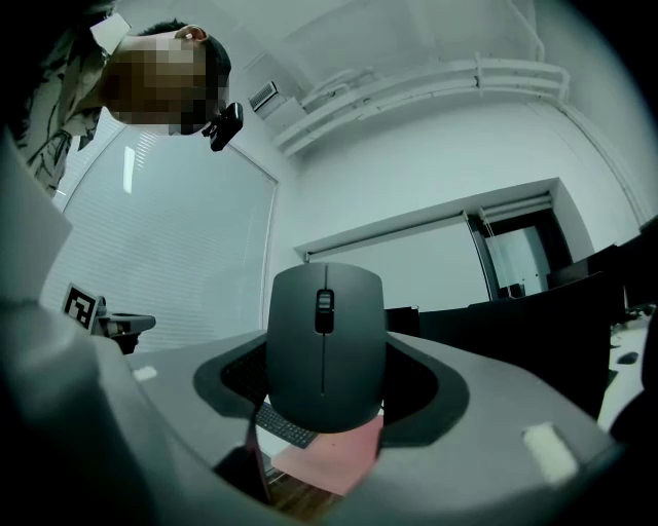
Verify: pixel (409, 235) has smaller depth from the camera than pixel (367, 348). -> No.
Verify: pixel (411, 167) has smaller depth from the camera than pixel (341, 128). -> Yes.
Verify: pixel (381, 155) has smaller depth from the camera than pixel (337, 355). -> No.
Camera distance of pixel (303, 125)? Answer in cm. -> 114.1 centimetres.
